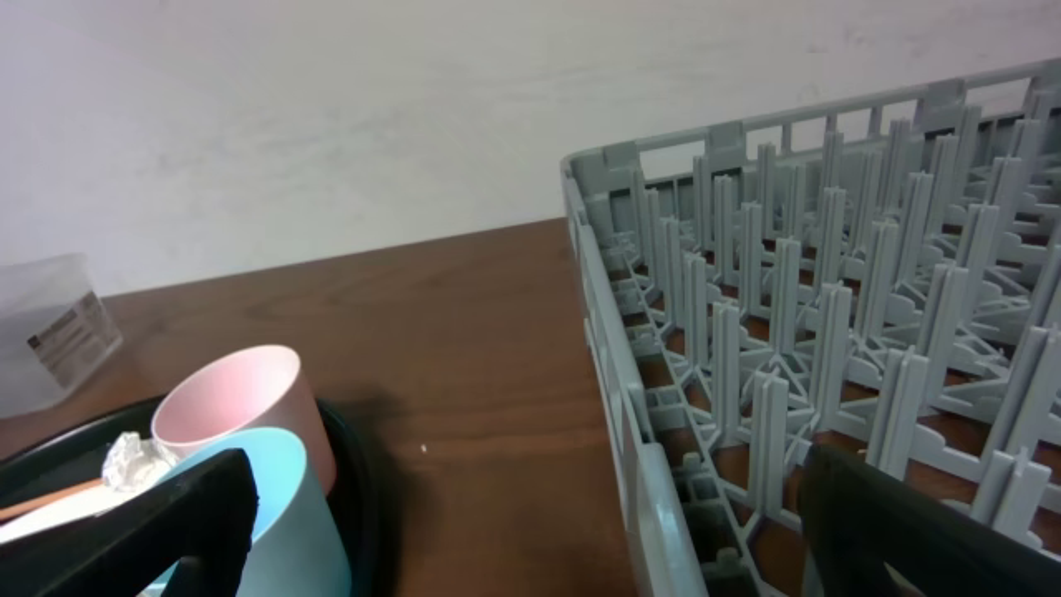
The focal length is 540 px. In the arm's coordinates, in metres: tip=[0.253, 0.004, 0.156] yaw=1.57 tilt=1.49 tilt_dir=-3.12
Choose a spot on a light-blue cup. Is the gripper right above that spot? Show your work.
Light-blue cup: pixel (295, 564)
Where the gripper would land: below the image
Offset right in the image ~ -0.114 m
Offset up in the image ~ 0.065 m
Image right, in the arm's axes = (cos(yaw), sin(yaw)) = (cos(1.57), sin(1.57)) = (0.001, 1.000)
Image up, in the arm's axes = (-sin(yaw), cos(yaw)) = (-1.000, 0.001)
Move = offset right * image right + offset up * image up = -0.114 * (0.001, 1.000) + 0.065 * (-1.000, 0.001) = (-0.065, -0.114) m
Goal = tip + move = (0.253, 0.004) + (-0.065, -0.114) = (0.188, -0.110) m
Length of the move = sqrt((-0.065)**2 + (-0.114)**2) = 0.131 m
Lined up (within 0.02 m)? 0.131 >= 0.02, so no
